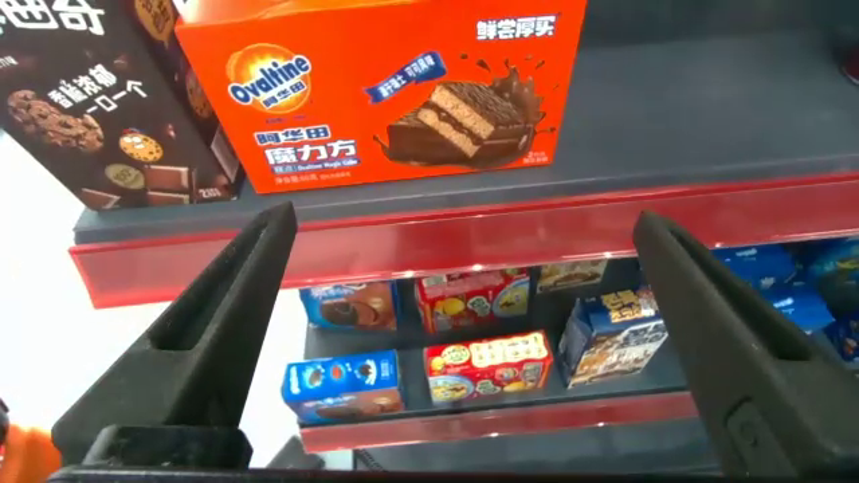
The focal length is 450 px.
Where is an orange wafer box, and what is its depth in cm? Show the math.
Position in the image: (383, 87)
Opposite edges: (208, 96), (565, 96)
Apparent size = 565 - 208 = 357 px
True size: about 16.5 cm
Distance from the camera = focal length * true size / apparent size = 450 * 16.5 / 357 = 20.8 cm
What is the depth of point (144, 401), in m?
0.071
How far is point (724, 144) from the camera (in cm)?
26.4
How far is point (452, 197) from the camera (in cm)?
24.1
